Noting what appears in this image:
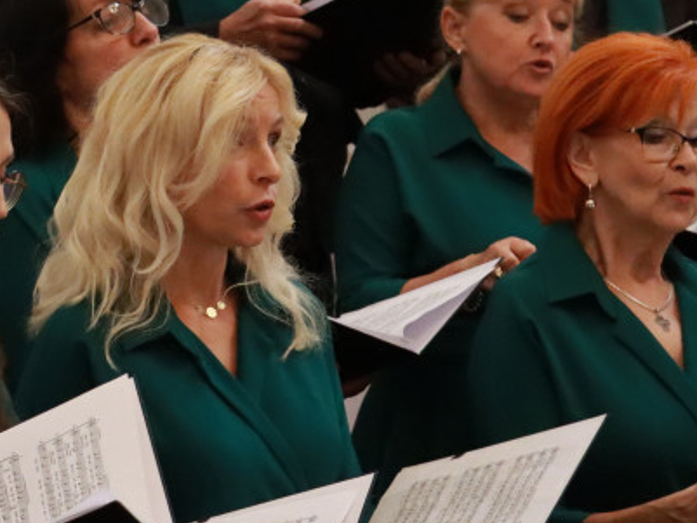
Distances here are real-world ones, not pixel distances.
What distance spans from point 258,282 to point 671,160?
680 mm

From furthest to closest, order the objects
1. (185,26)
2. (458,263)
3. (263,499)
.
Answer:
(185,26) → (458,263) → (263,499)

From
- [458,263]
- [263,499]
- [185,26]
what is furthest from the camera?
[185,26]

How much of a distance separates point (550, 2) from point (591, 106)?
1258mm

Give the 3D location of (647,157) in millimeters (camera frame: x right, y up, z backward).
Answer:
(438, 153, -6912)

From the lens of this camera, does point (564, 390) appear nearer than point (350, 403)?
Yes

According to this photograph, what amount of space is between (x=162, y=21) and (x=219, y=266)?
1488 millimetres

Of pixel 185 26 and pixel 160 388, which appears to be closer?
pixel 160 388

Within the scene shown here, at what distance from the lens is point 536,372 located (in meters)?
6.78

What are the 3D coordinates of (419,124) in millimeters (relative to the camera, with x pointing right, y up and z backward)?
(124, 238, -8168)

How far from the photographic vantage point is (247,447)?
628cm

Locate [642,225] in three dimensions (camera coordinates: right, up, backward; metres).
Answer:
(0.43, 0.05, -6.96)

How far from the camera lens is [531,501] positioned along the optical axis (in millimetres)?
5874

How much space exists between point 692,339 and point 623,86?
0.39 meters

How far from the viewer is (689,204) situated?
22.7 feet

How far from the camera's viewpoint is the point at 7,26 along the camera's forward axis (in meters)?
7.87

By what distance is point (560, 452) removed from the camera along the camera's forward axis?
19.8 ft

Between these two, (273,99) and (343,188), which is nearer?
(273,99)

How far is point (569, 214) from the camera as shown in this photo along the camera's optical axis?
277 inches

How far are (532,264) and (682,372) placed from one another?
0.30m

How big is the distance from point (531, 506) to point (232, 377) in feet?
2.24

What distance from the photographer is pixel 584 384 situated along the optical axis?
6.75 m

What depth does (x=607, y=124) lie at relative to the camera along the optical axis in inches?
274
